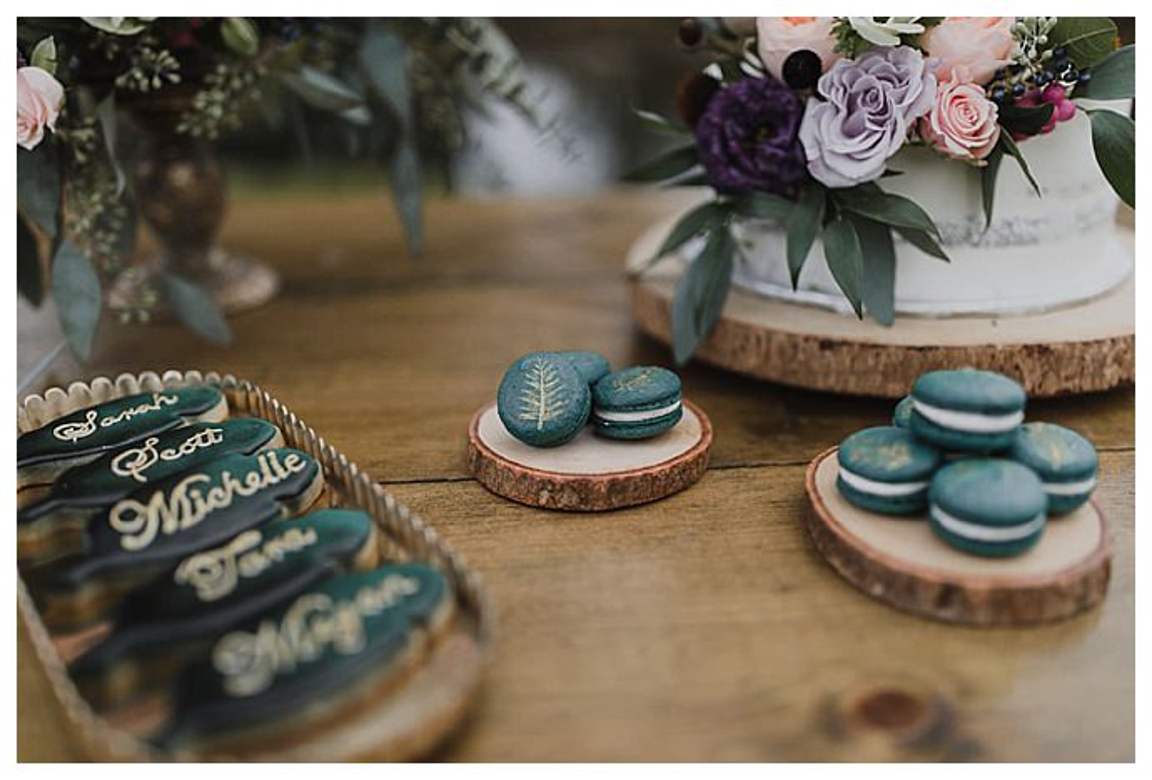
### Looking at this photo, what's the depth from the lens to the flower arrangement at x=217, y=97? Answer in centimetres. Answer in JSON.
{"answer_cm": 92}

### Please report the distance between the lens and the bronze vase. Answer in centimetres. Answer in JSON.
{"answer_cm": 102}

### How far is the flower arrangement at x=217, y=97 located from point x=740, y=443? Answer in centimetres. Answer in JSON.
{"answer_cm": 35}

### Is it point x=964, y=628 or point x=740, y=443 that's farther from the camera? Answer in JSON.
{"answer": "point x=740, y=443"}

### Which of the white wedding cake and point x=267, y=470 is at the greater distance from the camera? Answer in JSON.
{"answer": "white wedding cake"}

